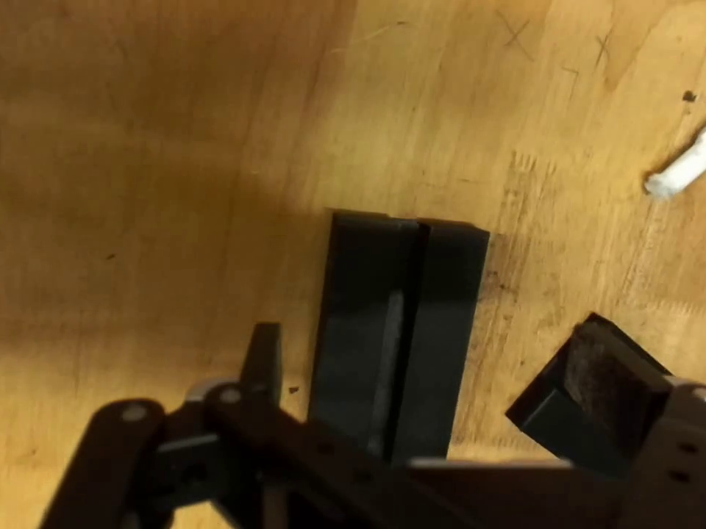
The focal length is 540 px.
Q1. From this vantage point, how far off is the spot at (151, 245)?
A1. 21.0 centimeters.

Q2. How far does the camera sit from the spot at (565, 502)?
A2. 8.9 centimeters.

Q3. i need the depth for the spot at (468, 353)
A3. 25.1 centimeters.

Q4. Guess how far the spot at (630, 386) is from the lens.
A4. 13.3 centimeters.

Q5. Tell which is farther away: the spot at (4, 171) or the spot at (156, 480).
A5. The spot at (4, 171).

Q6. How much distance separates the camera from the spot at (432, 48)?
A6. 21.5 centimeters.

